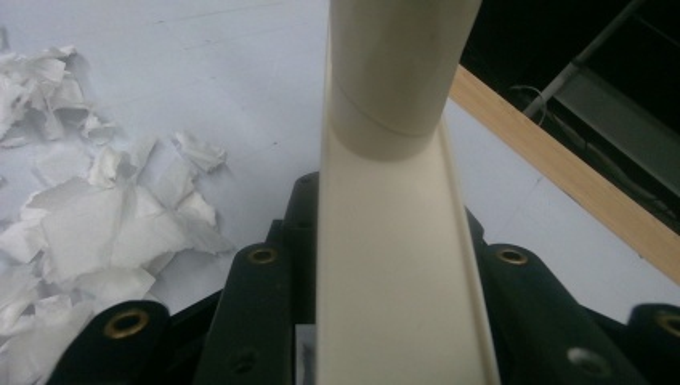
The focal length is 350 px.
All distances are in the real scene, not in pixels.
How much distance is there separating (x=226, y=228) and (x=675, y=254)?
1.094ft

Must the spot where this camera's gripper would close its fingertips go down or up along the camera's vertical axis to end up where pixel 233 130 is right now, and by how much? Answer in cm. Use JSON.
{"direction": "up", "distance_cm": 4.0}

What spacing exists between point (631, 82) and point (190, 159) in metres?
1.49

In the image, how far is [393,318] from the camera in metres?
0.07

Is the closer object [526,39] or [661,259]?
[661,259]

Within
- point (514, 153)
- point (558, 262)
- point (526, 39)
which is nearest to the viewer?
point (558, 262)

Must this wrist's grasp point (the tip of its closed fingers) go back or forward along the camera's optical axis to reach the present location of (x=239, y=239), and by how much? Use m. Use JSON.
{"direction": "forward", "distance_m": 0.042}

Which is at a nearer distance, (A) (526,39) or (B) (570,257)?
(B) (570,257)

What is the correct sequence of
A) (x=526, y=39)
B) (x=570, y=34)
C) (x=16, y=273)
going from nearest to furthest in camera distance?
(x=16, y=273), (x=570, y=34), (x=526, y=39)

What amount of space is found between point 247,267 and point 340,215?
23 mm

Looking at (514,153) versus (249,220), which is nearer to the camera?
(249,220)

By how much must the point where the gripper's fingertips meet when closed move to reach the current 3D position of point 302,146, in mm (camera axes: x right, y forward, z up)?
(-30, 85, 32)

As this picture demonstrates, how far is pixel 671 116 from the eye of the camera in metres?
1.13

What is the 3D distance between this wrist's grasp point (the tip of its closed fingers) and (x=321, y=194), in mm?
32

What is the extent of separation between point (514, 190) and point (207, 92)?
20.3cm

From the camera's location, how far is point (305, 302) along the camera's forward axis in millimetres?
73

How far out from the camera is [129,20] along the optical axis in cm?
21.6

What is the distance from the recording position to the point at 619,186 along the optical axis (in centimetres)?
133.2

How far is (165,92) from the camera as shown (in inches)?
7.52

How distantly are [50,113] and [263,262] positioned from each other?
15.8 cm

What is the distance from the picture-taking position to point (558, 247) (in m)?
0.21

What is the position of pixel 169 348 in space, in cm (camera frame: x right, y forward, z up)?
(-3.0, 6.1, -2.8)

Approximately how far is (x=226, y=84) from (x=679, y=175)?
157.2cm

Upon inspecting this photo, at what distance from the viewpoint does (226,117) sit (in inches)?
7.60

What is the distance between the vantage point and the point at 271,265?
0.07m

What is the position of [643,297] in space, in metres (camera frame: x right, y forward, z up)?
(0.184, 0.210, -0.064)

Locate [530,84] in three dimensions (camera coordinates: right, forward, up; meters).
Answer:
(0.768, 1.397, 0.435)
